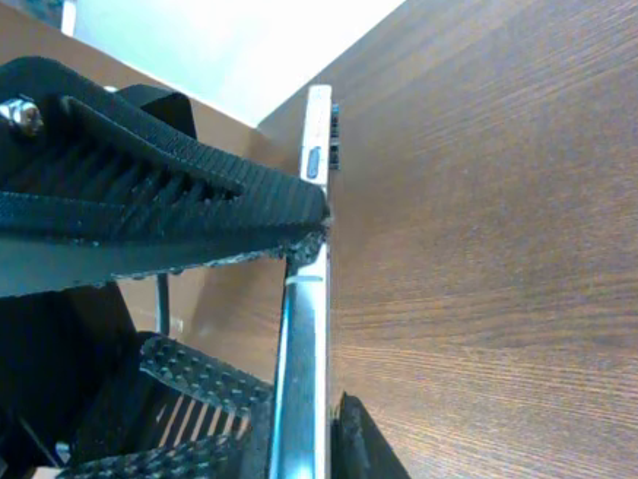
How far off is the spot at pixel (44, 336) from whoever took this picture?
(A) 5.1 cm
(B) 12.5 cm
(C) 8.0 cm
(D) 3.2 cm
B
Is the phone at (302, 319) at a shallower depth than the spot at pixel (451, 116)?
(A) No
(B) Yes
B
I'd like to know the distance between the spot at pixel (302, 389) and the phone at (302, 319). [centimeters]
1.3 cm
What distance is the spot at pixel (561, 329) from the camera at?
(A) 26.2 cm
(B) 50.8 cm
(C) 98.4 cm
A
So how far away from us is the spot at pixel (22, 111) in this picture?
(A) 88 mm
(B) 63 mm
A
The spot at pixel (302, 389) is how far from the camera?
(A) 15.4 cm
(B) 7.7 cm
B
